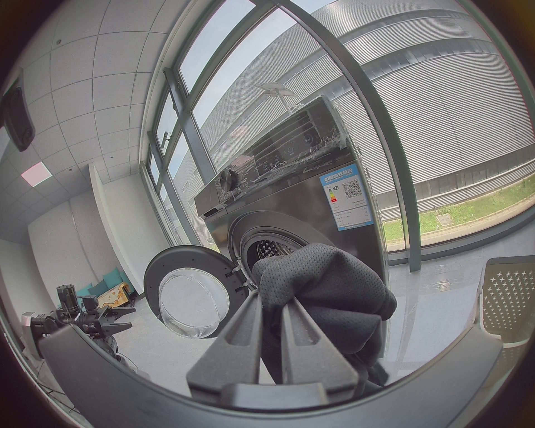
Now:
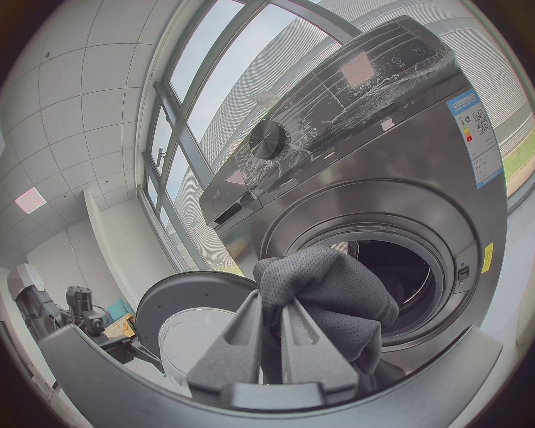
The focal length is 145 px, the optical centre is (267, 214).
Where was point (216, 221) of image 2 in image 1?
[203, 214]
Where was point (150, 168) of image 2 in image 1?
[154, 147]
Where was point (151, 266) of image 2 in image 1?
[147, 238]
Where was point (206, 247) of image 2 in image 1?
[200, 226]
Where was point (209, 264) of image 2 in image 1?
[200, 239]
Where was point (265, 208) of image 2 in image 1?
[230, 213]
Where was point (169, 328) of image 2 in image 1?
[165, 283]
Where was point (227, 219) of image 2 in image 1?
[210, 215]
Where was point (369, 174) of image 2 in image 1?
[273, 209]
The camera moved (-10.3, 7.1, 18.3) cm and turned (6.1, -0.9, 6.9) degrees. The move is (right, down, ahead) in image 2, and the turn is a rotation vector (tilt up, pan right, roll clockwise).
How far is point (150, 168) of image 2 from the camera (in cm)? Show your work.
Match in image 1: (154, 147)
Lens distortion: too large to triangulate
Depth ≈ 220.4 cm
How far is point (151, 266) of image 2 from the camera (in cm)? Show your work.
Match in image 1: (147, 238)
Lens distortion: too large to triangulate
Depth ≈ 265.7 cm
